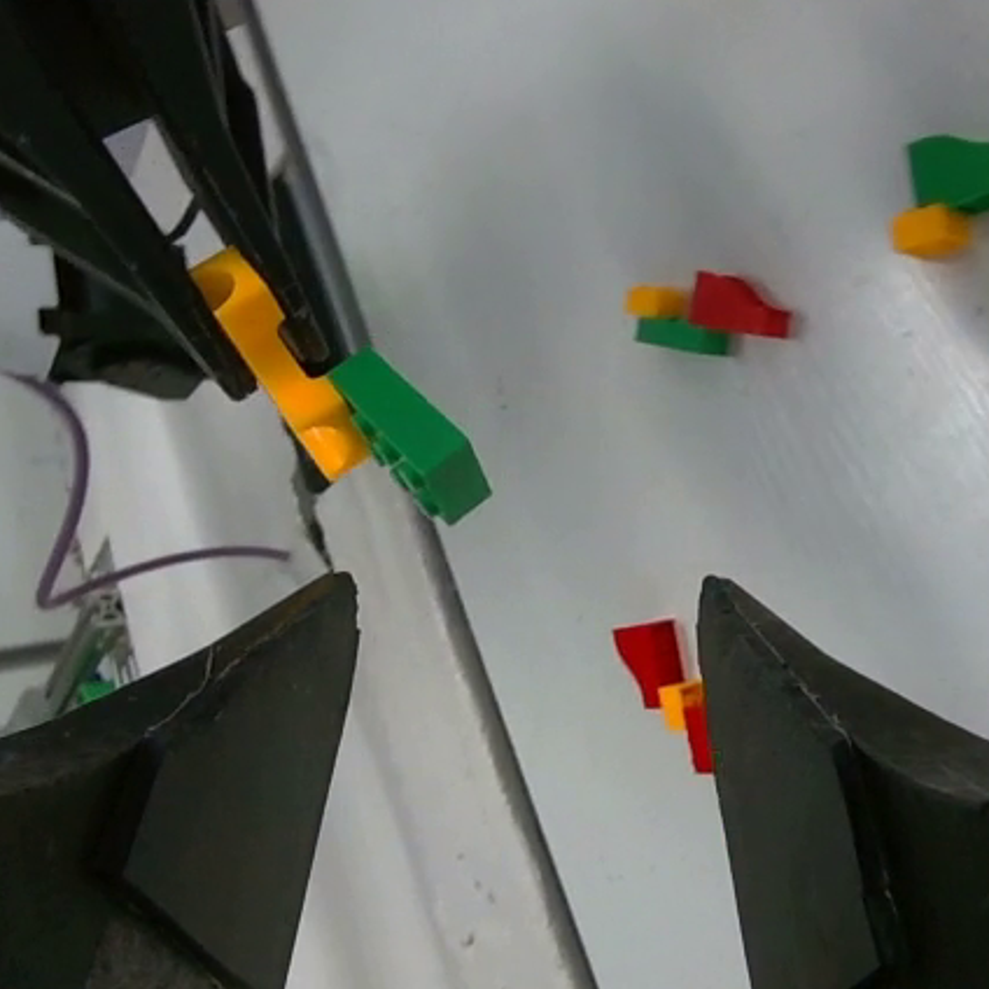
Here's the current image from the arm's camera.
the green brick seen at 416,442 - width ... 0.5 inches
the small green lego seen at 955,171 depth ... 9.8 inches
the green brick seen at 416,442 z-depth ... 5.7 inches
